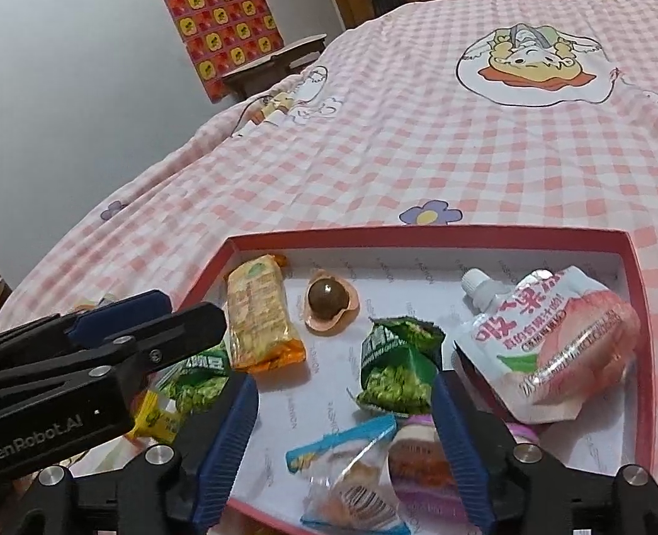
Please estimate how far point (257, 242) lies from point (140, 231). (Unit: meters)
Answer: 0.267 m
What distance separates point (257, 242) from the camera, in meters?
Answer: 0.291 m
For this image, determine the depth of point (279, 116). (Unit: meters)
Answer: 0.686 m
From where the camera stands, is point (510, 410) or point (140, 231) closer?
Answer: point (510, 410)
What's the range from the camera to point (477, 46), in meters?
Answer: 0.591 m
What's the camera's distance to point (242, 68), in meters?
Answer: 1.978 m
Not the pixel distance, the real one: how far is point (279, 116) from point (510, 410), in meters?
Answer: 0.674 m
